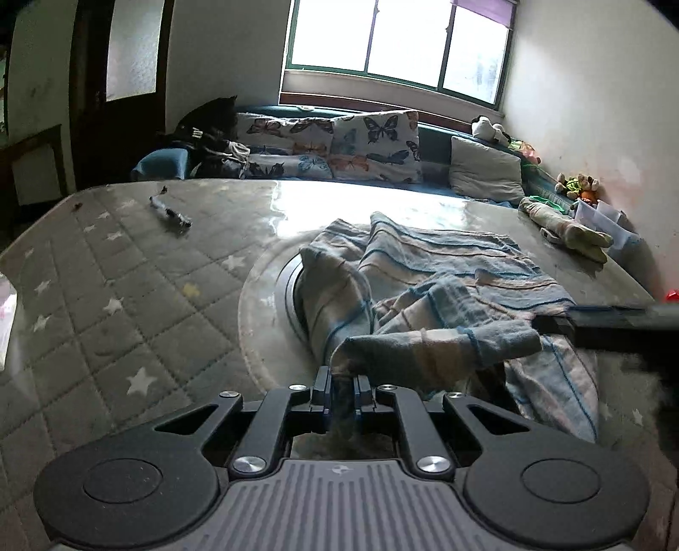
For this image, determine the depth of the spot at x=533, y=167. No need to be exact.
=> approximately 7 feet
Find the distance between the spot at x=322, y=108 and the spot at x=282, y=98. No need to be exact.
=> approximately 1 foot
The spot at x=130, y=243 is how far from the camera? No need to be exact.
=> approximately 1 foot
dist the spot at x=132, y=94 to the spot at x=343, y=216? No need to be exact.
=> approximately 8 feet
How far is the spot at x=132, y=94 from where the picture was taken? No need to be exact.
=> approximately 5 feet
